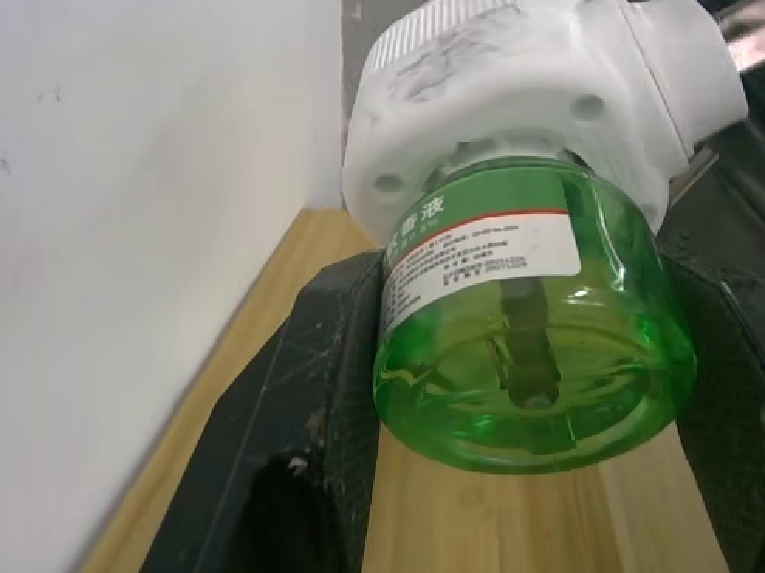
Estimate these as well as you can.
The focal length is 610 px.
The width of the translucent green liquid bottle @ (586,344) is 4 centimeters.
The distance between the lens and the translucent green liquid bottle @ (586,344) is 7 centimeters.
